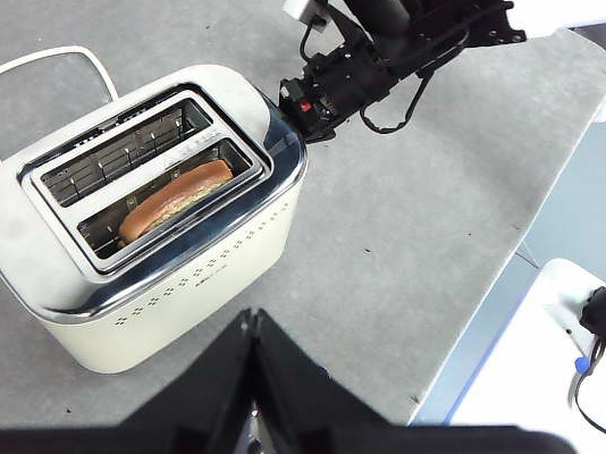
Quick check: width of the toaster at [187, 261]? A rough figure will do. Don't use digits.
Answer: two hundred forty-seven millimetres
